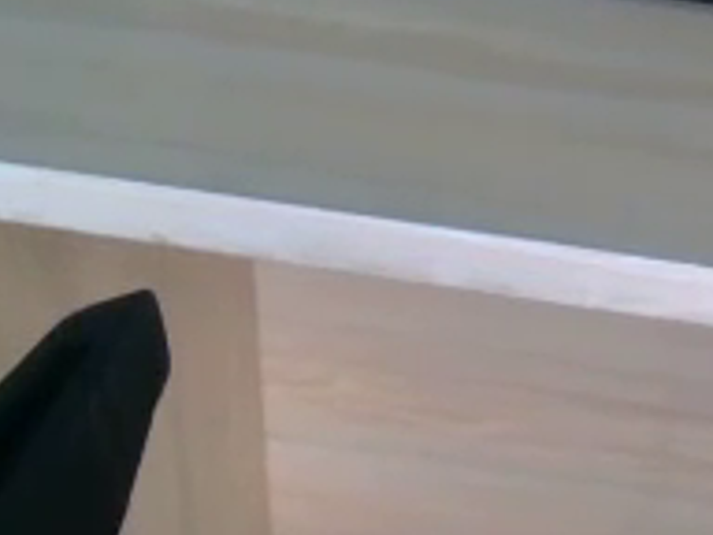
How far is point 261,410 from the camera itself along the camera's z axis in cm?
96.2

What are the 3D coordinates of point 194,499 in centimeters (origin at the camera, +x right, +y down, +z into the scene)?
(-11.0, 16.6, 87.2)

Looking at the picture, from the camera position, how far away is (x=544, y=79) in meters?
0.405

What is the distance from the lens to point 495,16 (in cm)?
45.2

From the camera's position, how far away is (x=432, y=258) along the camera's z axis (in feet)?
1.059

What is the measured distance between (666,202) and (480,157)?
5.7cm

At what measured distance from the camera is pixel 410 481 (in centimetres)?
97.7

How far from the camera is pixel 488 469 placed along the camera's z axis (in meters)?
0.950

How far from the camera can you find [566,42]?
43.3 cm

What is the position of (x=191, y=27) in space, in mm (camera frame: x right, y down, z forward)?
(-54, -82, 438)

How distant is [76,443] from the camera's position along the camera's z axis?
0.362 feet

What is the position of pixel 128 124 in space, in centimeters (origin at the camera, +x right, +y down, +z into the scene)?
(-6.4, -4.1, 37.3)

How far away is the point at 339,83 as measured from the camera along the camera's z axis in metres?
0.399
